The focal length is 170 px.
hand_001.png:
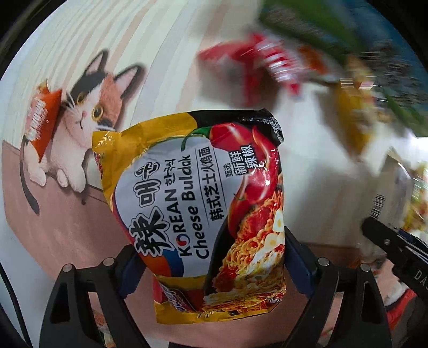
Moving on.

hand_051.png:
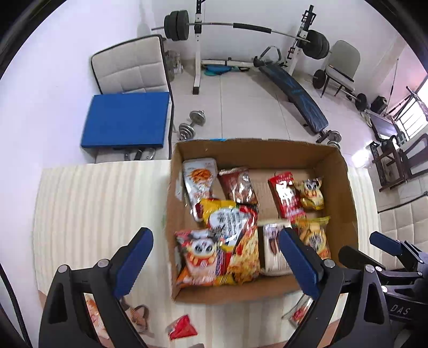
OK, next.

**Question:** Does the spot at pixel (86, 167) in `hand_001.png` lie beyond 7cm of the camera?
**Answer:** Yes

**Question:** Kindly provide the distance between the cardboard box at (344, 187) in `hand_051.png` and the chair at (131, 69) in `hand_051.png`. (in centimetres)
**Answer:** The chair at (131, 69) in `hand_051.png` lies at a distance from the cardboard box at (344, 187) in `hand_051.png` of about 92.2cm.

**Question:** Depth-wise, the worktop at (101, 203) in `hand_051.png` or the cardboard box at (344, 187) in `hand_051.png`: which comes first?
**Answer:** Checking the worktop at (101, 203) in `hand_051.png` against the cardboard box at (344, 187) in `hand_051.png`, the one with less depth is the cardboard box.

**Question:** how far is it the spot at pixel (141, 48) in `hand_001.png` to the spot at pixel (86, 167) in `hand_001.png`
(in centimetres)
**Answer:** Between the spot at pixel (141, 48) in `hand_001.png` and the spot at pixel (86, 167) in `hand_001.png`, the distance is 10.9cm.

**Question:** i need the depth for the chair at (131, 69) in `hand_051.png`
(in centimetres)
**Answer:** The chair at (131, 69) in `hand_051.png` sits 57.8cm from the camera.

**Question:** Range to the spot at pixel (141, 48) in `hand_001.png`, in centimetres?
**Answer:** The camera is separated from the spot at pixel (141, 48) in `hand_001.png` by 9.3cm.

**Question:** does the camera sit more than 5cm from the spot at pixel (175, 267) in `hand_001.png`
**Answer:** Yes

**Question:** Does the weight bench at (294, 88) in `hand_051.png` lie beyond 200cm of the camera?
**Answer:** No

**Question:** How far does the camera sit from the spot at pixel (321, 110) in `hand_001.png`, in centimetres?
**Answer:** Measured from the camera, the spot at pixel (321, 110) in `hand_001.png` is 10.0cm away.

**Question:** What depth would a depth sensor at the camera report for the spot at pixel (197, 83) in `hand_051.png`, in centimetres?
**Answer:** The camera is separated from the spot at pixel (197, 83) in `hand_051.png` by 139.2cm.

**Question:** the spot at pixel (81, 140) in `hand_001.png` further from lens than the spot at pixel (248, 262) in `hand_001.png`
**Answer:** Yes

